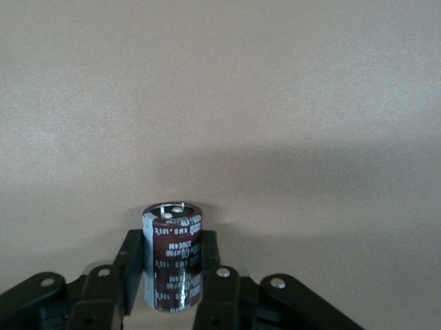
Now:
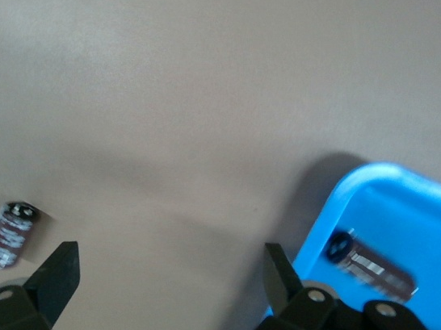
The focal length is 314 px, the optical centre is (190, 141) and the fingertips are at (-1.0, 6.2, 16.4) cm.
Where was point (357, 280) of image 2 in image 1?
out of view
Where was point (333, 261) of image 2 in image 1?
out of view
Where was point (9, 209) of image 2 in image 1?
[156, 215]
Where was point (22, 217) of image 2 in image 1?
[183, 216]
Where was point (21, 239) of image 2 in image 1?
[197, 247]
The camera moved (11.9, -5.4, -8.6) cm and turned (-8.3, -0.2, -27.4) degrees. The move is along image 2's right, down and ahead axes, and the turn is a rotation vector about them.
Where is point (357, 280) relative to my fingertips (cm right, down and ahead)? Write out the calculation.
Same point in image 1: out of view, so can't triangulate
Depth ~ 26.8 cm
Right of the camera ~ 14.4 cm
Down from the camera ~ 12.0 cm
From the fingertips = (right, down, depth) - fingertips = (14.4, 12.0, 26.8) - (-1.0, 6.2, 16.4) = (15.4, 5.8, 10.4) cm
Between the fingers? no
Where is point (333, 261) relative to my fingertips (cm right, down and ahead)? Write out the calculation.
Same point in image 1: out of view, so can't triangulate
Depth ~ 24.4 cm
Right of the camera ~ 11.2 cm
Down from the camera ~ 9.5 cm
From the fingertips = (right, down, depth) - fingertips = (11.2, 9.5, 24.4) - (-1.0, 6.2, 16.4) = (12.2, 3.3, 8.0) cm
Between the fingers? no
